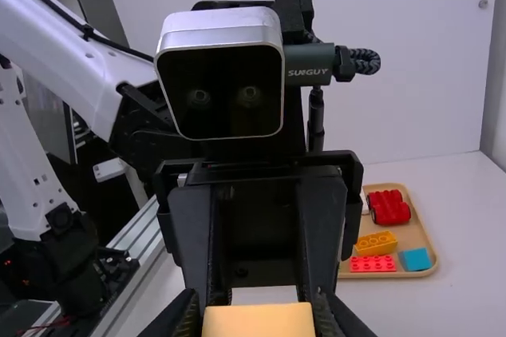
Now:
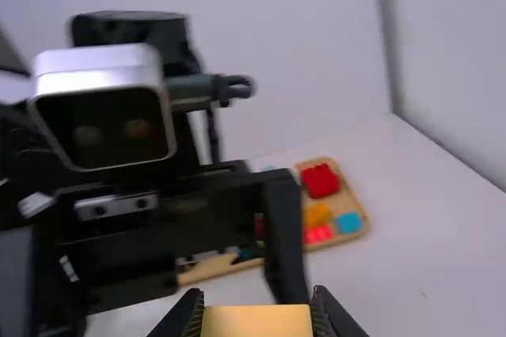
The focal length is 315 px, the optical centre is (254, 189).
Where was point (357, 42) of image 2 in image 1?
[456, 70]
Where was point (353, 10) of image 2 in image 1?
[459, 36]
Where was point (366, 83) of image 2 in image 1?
[456, 114]
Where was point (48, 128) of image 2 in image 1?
moved
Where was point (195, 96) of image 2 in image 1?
moved
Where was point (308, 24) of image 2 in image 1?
[405, 44]
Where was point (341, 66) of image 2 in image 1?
[431, 92]
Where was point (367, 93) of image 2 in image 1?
[455, 124]
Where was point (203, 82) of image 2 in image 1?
moved
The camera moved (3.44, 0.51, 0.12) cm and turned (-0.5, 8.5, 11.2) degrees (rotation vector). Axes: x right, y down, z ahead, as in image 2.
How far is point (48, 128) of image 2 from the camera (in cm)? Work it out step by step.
In image 1: it moved, so can't triangulate
Depth by eye ≈ 9.7 cm
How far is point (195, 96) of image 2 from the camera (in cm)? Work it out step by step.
In image 1: it moved, so can't triangulate
Depth by eye ≈ 12.4 cm
